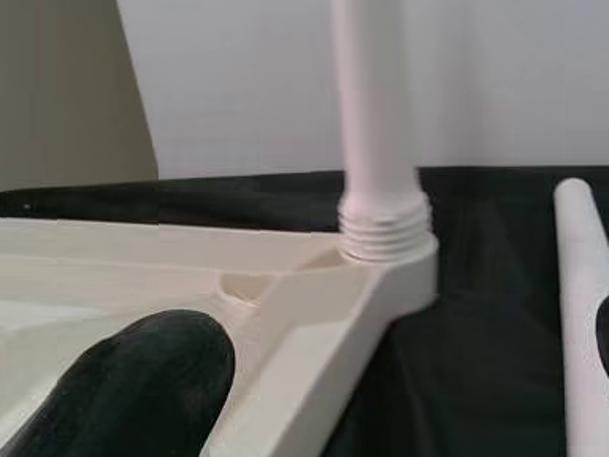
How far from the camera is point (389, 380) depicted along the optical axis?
32.8 cm

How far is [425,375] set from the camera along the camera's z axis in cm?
32.6

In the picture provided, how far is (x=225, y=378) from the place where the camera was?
9.7cm

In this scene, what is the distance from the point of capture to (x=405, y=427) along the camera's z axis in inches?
11.47

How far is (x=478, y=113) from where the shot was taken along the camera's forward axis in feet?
1.605

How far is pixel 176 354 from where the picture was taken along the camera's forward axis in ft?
0.280

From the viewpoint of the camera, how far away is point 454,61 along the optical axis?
1.599 ft

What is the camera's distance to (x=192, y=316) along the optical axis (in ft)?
0.317
